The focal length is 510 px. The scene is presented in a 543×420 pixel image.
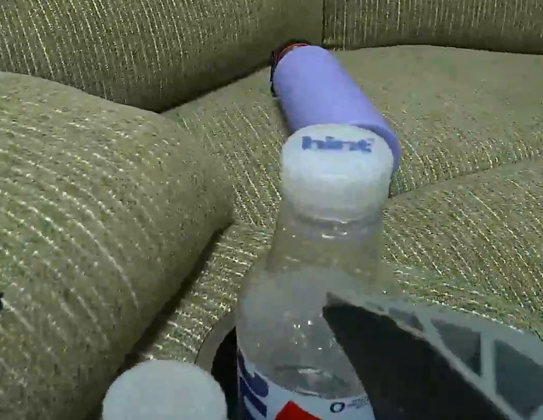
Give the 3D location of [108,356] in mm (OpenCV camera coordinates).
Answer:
(-66, 63, 207)

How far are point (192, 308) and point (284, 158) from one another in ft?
0.435

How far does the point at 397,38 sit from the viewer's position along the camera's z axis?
77.1cm

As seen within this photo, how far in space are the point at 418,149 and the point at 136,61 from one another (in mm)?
301

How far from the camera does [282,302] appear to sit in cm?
18.7

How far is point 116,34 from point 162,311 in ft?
1.165

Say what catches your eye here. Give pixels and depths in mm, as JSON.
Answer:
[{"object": "lavender metal flask", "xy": [328, 96], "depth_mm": 440}, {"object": "red-white-blue label bottle", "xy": [309, 327], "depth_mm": 185}]

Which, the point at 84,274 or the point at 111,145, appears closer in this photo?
the point at 84,274

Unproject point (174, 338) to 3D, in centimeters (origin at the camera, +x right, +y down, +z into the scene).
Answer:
(-4.6, 6.6, 25.3)

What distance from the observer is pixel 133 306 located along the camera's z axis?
21.9 centimetres

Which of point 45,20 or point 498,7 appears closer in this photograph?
point 45,20

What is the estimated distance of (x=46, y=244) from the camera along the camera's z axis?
0.622 ft

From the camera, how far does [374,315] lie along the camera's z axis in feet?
0.328

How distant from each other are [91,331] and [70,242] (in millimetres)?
37

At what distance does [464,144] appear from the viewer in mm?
507

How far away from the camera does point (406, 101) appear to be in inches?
22.72

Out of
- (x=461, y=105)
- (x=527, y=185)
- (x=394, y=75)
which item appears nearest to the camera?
(x=527, y=185)

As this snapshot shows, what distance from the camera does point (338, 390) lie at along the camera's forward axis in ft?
0.625
